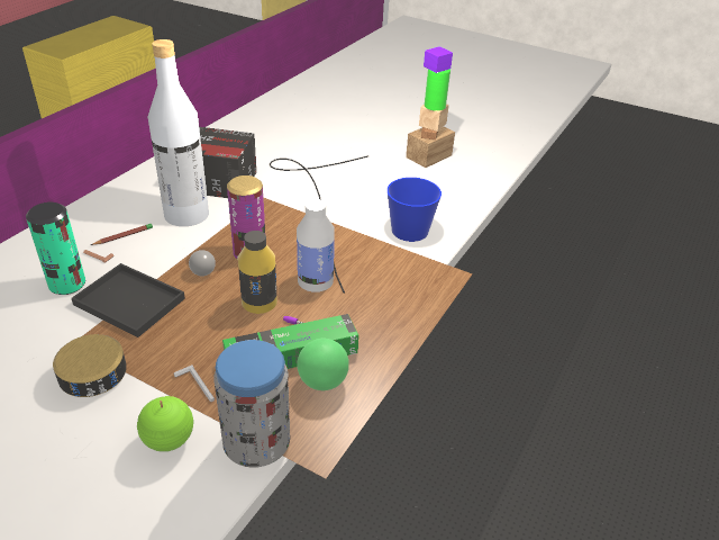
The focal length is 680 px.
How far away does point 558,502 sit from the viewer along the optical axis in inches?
64.70

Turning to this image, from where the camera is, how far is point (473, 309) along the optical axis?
7.139 feet

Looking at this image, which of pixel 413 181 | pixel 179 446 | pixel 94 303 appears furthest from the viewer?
pixel 413 181

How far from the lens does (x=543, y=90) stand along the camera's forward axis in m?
1.657

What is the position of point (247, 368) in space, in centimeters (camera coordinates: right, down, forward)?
(-11.9, 10.5, 72.5)

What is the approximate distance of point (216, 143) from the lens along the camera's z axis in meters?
1.213

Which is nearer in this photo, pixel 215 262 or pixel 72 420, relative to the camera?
pixel 72 420

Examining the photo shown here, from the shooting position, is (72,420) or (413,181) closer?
(72,420)

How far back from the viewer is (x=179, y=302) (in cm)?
100.1

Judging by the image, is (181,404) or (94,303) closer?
(181,404)

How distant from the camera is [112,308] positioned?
0.984 metres

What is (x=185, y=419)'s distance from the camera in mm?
783

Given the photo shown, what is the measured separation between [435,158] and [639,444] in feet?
3.280

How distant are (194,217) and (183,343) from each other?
287 mm

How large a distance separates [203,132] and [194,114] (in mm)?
183

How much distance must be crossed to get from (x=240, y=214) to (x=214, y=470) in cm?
39.5

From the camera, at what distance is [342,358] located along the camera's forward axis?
85.5 centimetres

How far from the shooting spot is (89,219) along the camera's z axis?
1.159 metres

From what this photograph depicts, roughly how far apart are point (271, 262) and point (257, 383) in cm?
27.5

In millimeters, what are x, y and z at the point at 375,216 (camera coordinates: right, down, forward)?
(29, -94, 1202)

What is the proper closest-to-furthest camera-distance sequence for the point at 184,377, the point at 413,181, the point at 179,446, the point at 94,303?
the point at 179,446 → the point at 184,377 → the point at 94,303 → the point at 413,181

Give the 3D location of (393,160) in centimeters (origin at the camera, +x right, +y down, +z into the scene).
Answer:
(6.9, -21.9, 136.1)

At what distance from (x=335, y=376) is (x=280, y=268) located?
28.3 cm
